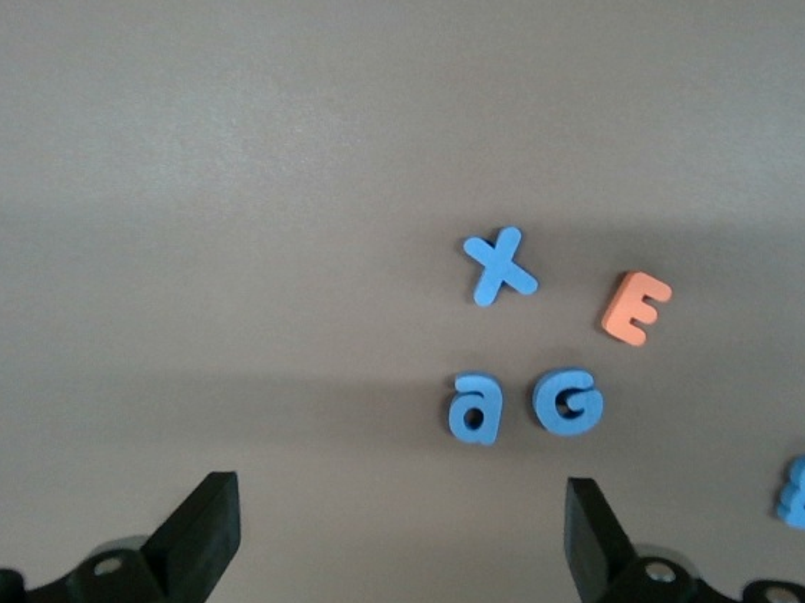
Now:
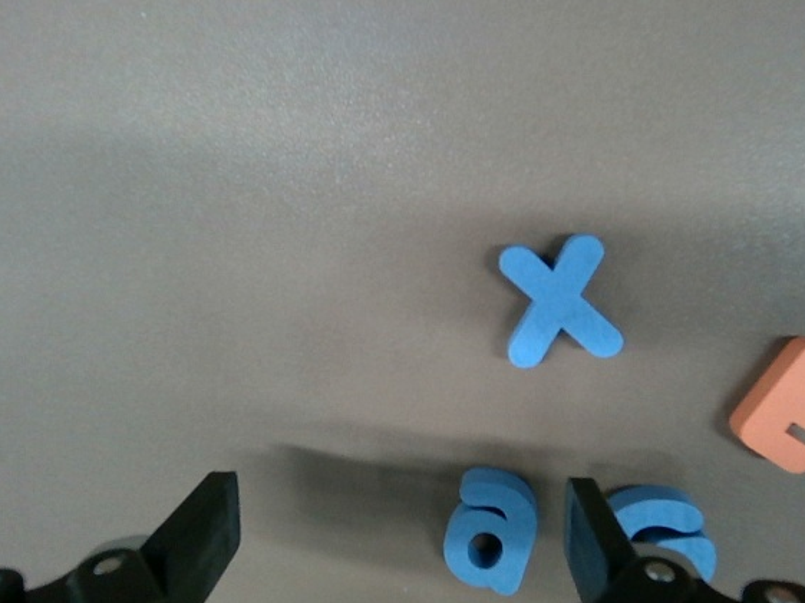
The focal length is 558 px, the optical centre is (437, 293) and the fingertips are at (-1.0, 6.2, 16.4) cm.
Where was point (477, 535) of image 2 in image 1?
[468, 410]
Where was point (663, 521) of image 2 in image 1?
[572, 384]
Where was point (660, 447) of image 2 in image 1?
[566, 342]
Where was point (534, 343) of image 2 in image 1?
[488, 291]
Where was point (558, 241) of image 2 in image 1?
[495, 232]
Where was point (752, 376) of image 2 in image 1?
[609, 296]
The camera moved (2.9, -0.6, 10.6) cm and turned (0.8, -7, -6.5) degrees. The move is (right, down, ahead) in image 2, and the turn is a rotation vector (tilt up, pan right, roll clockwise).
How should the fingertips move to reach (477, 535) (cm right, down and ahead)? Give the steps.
Match in image 1: (468, 410)
Lens distortion: small
Corrected for the turn = (468, 410) rotated by (-0.8, 7, 6.5) degrees = (523, 426)
Disparity in y = 426 - 535 = -109 px
Pixels from centre = 426 - 293 = 133 px
Depth = (focal length * move down - pixels from centre * move ahead) / disparity = (558 * (-0.6) - 133 * 10.6) / (-109) = (-334.8 - 1409.8) / (-109) = -1744.6 / (-109) = 16.0 cm
Right of the camera = (x - centre x) * depth / focal length = (477 - 437) * 16.0 / 558 = 1.1 cm
Down from the camera = (y - centre y) * depth / focal length = (535 - 293) * 16.0 / 558 = 6.9 cm
Offset = (right, down, depth) - fingertips = (1.1, 6.9, 16.0) - (-1.0, 6.2, 16.4) = (2.1, 0.7, -0.4) cm
Between the fingers? maybe
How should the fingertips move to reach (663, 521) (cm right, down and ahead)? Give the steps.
Match in image 1: (572, 384)
Lens distortion: small
Corrected for the turn = (572, 384) rotated by (-0.8, 7, 6.5) degrees = (635, 415)
Disparity in y = 415 - 521 = -106 px
Pixels from centre = 415 - 293 = 122 px
Depth = (focal length * move down - pixels from centre * move ahead) / disparity = (558 * (-0.6) - 122 * 10.6) / (-106) = (-334.8 - 1293.2) / (-106) = -1628 / (-106) = 15.4 cm
Right of the camera = (x - centre x) * depth / focal length = (663 - 437) * 15.4 / 558 = 6.2 cm
Down from the camera = (y - centre y) * depth / focal length = (521 - 293) * 15.4 / 558 = 6.3 cm
Offset = (right, down, depth) - fingertips = (6.2, 6.3, 15.4) - (-1.0, 6.2, 16.4) = (7.2, 0.1, -1.0) cm
Between the fingers? no
